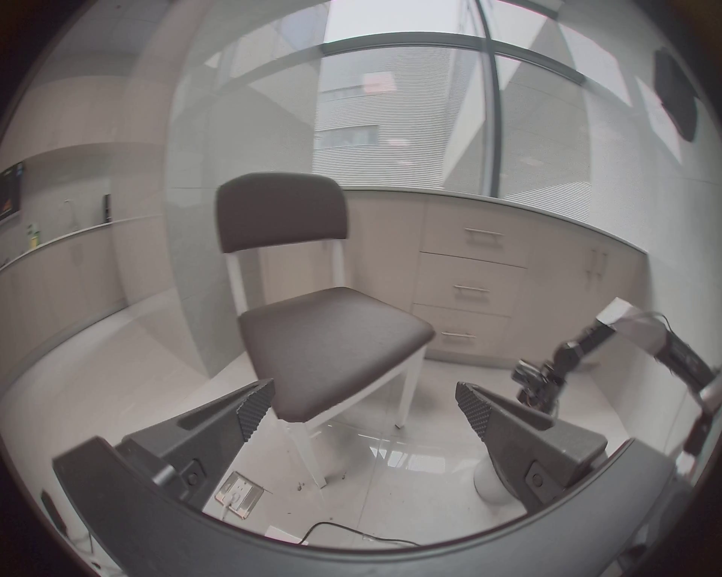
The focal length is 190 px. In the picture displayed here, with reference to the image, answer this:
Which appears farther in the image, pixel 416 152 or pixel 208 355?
pixel 416 152

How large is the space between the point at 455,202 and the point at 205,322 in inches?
43.56

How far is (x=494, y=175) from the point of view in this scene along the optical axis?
87.4 centimetres

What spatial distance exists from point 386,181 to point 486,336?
106.0 cm

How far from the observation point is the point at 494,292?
2.328ft

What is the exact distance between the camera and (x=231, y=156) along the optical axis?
64.9cm

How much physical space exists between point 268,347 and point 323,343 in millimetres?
107

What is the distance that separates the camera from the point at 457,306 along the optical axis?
0.776 meters

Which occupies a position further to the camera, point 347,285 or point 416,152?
point 416,152

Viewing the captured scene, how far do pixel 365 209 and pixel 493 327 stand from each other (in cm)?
75.5

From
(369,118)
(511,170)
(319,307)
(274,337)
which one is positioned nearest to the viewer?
(274,337)

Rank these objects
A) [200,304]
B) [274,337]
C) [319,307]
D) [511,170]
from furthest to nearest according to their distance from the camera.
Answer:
[511,170]
[200,304]
[319,307]
[274,337]

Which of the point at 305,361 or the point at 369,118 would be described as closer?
the point at 305,361

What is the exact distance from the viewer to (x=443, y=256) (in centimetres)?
72.4

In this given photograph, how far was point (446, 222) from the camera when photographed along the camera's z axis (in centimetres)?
67.5

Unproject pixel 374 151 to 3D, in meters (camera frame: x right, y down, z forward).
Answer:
(0.085, -0.884, 1.102)

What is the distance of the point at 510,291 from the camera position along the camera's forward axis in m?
0.687

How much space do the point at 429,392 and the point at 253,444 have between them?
2.347 ft

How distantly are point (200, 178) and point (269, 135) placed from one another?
0.483 meters

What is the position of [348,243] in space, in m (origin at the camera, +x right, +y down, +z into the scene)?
(-0.058, -0.190, 0.816)

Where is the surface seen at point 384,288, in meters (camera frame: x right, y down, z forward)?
(0.099, 0.002, 0.838)

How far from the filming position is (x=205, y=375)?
700 millimetres

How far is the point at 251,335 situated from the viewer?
1.260 feet
